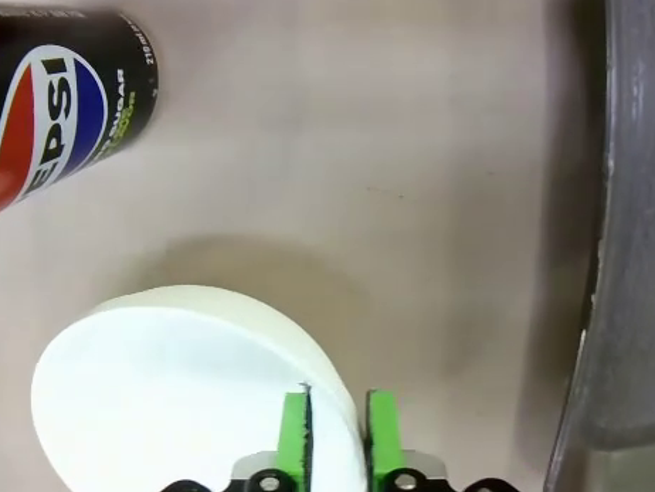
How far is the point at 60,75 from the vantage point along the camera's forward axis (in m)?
0.098

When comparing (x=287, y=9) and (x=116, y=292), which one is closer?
(x=287, y=9)

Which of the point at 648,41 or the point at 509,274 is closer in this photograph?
the point at 648,41

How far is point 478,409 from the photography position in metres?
0.191

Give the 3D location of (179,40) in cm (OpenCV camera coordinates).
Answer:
(-4.7, -6.5, 15.0)

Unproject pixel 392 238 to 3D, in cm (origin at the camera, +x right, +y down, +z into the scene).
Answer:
(2.1, -0.2, 16.9)

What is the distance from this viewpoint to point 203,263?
0.584ft

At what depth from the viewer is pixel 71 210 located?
0.174m

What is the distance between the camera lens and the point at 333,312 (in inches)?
7.11

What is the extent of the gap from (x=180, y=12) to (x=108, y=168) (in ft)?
0.194

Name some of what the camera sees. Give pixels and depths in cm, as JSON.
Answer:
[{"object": "can", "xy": [14, 129], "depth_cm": 8.5}]

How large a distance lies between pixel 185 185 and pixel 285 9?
0.217ft

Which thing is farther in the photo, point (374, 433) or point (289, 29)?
point (289, 29)

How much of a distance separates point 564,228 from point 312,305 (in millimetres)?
92

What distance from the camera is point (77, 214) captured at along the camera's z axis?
175 mm

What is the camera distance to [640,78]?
137 mm

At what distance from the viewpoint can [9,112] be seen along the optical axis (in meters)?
0.082

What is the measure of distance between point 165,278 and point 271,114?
7.2 centimetres
